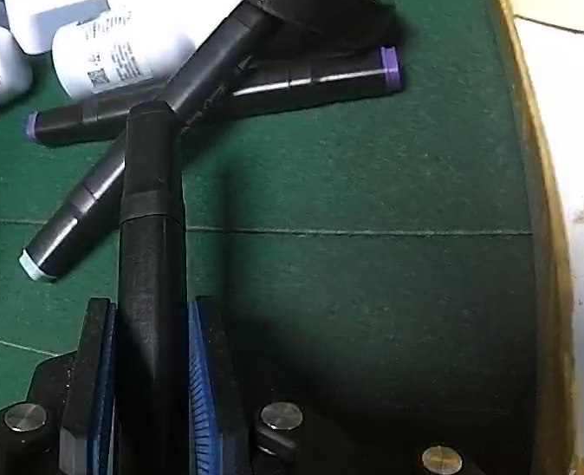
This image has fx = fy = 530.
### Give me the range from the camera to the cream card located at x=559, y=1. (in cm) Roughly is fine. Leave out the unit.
15

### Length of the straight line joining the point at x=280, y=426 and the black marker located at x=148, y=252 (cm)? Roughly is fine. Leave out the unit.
6

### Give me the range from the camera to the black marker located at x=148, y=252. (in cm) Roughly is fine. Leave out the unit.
12

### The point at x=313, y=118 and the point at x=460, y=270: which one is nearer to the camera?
point at x=460, y=270

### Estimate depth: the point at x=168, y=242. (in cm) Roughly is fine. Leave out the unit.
12

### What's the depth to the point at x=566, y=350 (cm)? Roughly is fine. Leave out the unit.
10

